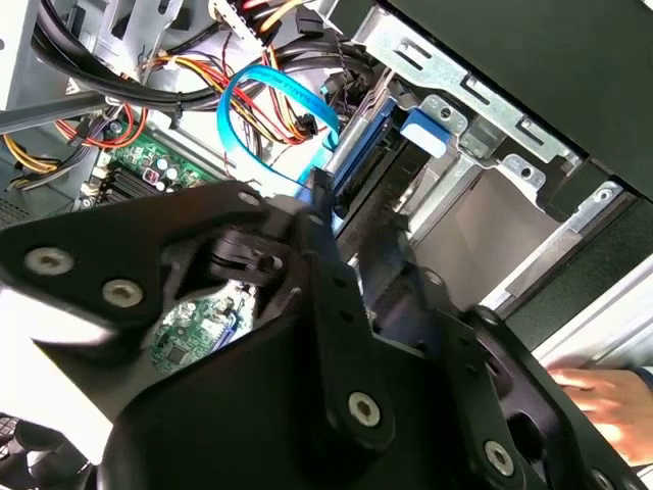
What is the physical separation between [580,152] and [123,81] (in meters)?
0.228

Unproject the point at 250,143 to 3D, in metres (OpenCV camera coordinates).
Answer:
(-0.052, -0.069, 0.280)

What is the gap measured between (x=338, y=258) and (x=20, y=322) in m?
0.069

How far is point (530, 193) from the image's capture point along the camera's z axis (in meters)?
0.149

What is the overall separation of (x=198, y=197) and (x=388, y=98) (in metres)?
0.085

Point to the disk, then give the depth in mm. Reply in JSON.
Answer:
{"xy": [366, 153], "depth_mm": 154}

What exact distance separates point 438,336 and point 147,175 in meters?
0.280

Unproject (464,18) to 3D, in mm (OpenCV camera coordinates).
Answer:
(39, -63, 112)

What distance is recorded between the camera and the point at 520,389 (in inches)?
3.90

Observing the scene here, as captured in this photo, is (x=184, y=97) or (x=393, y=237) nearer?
(x=393, y=237)

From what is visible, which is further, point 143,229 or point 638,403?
point 638,403

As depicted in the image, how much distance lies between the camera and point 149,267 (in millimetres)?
74

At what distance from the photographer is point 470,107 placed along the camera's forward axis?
0.414 ft

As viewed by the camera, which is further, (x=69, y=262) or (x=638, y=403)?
(x=638, y=403)

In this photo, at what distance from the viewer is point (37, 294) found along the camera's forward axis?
0.196ft

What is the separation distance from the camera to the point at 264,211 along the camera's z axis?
0.113m

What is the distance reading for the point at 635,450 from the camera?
1.067 ft

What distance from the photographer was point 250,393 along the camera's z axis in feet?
0.215

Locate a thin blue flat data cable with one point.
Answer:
(227, 123)
